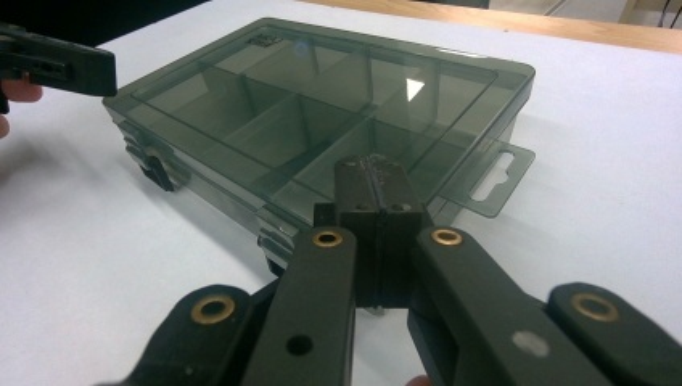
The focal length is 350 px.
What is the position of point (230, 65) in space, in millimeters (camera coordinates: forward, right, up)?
(221, -70, 81)

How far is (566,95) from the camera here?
22.2 cm

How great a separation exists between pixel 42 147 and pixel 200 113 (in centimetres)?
16.0

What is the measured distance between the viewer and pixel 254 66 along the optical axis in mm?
215

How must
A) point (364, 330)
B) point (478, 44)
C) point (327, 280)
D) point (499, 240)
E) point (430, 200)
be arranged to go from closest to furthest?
point (327, 280) → point (430, 200) → point (364, 330) → point (499, 240) → point (478, 44)

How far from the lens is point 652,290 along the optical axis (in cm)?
12.9

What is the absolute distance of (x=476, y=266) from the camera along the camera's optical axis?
64 mm

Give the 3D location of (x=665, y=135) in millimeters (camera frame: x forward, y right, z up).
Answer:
(185, 173, 30)

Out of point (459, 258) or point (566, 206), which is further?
point (566, 206)

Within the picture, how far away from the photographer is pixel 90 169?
0.233 m

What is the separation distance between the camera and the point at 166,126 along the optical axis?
17.2 centimetres

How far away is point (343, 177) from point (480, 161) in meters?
0.068

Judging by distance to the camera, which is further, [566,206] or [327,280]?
[566,206]

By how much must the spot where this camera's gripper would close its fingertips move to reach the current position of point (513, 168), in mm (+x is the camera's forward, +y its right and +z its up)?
(24, 59, 16)

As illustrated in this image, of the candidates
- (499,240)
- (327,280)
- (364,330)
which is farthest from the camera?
(499,240)

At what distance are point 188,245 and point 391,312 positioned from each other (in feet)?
0.344

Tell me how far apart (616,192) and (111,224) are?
0.259 m

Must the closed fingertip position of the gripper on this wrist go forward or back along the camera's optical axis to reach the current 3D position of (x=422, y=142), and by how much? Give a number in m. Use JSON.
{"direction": "forward", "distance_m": 0.034}

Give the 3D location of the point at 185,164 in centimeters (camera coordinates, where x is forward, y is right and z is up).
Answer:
(16.3, -7.2, 1.3)

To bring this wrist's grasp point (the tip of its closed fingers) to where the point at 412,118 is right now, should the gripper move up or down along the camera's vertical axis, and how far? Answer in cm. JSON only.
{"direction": "up", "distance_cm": 4.1}

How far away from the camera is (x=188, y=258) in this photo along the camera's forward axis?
16.9 centimetres

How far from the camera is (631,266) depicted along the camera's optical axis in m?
0.137

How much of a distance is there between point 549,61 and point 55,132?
1.255ft

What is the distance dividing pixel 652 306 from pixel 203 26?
460mm

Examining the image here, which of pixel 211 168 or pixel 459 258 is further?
pixel 211 168

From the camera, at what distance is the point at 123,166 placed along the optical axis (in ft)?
0.757

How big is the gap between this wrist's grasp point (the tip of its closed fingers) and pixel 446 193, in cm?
3.1
